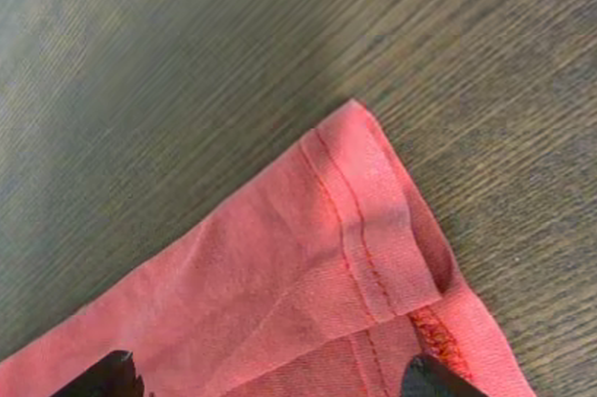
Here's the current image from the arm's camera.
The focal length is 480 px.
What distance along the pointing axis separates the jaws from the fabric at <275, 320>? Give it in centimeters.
4.2 centimetres
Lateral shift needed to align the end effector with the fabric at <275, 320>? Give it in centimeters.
0.2 centimetres right
